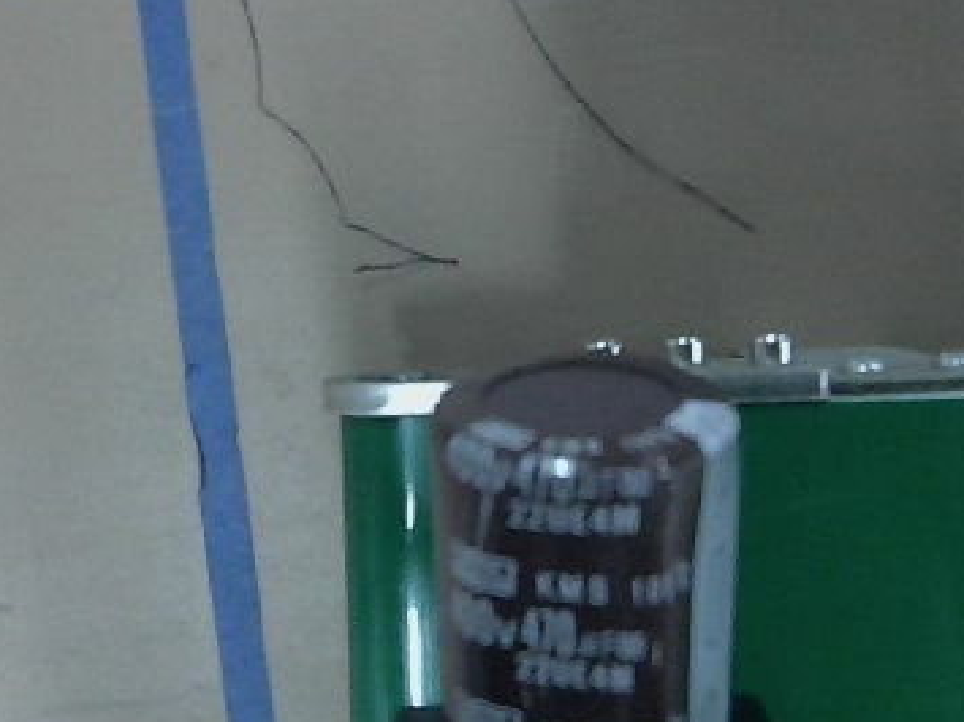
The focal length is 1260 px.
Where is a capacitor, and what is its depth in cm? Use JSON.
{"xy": [585, 468], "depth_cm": 11.8}
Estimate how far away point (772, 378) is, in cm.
20.8
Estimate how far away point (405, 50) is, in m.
0.276
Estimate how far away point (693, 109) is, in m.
0.277
